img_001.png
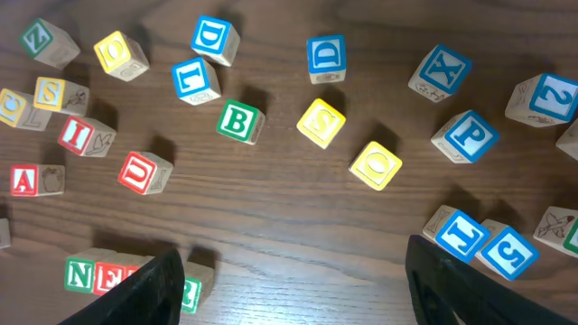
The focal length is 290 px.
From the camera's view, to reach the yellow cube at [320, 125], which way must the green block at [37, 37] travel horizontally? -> right
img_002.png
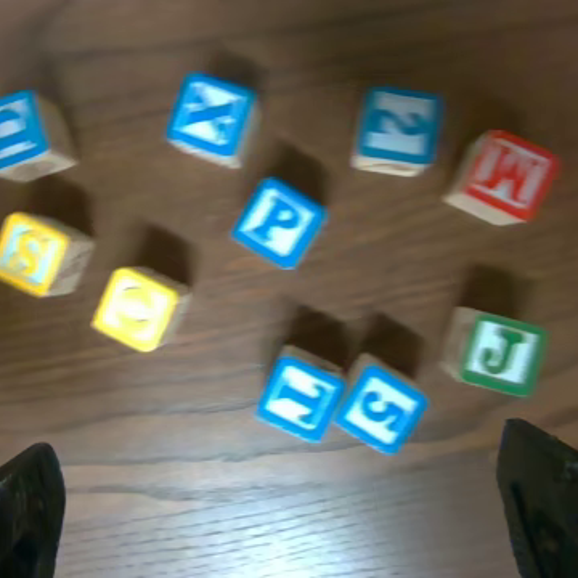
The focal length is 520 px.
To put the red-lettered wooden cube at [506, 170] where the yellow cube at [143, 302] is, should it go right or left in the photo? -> left
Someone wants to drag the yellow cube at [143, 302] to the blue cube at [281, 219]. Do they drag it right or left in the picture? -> right
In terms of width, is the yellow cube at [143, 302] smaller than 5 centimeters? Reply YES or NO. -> YES
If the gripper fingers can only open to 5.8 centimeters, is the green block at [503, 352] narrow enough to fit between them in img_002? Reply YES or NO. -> YES
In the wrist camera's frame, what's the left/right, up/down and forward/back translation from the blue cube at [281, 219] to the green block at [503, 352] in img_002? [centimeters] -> right by 9.2 centimeters; down by 5.6 centimeters; back by 0.6 centimeters
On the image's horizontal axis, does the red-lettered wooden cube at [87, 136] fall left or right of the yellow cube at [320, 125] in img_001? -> left
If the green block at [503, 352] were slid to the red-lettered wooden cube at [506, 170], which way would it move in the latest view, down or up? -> up
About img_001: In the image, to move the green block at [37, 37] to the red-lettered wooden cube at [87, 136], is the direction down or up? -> down
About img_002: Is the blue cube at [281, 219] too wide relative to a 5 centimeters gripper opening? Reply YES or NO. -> NO
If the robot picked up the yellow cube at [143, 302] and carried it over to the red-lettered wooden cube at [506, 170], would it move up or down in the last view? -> up
